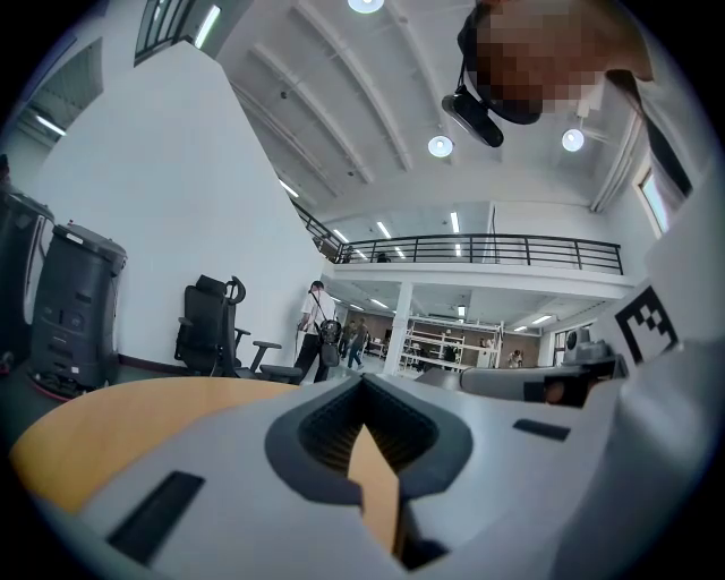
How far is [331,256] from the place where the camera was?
591.1 centimetres

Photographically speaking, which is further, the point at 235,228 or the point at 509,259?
the point at 509,259

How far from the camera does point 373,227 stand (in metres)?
7.694

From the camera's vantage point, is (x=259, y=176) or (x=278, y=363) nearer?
(x=259, y=176)

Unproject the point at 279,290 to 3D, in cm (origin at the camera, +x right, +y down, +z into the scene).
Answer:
(-118.5, 0.5, 233.3)

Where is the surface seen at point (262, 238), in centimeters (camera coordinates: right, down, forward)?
(-130.1, -68.0, 201.8)

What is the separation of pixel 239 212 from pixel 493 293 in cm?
505.8

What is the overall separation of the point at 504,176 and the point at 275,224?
6324 mm

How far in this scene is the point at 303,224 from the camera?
259.7cm

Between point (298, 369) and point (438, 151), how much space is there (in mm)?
4574

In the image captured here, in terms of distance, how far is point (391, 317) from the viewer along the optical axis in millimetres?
7300

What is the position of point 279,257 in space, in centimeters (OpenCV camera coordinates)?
(-117.2, -46.4, 228.7)

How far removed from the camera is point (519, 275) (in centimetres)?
288.0

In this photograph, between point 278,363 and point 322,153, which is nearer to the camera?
point 278,363

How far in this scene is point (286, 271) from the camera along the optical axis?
2418mm

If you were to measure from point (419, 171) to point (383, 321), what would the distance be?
6.088 metres

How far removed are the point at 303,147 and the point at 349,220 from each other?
10.722 ft

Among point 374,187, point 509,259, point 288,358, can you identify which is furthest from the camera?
point 374,187

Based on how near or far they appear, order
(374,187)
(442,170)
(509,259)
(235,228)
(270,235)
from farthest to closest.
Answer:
(374,187)
(442,170)
(509,259)
(270,235)
(235,228)

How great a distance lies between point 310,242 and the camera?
110.01 inches

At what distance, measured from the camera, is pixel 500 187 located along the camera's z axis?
12.751 feet

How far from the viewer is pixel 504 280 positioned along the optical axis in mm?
3028

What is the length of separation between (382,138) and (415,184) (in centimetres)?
184.0
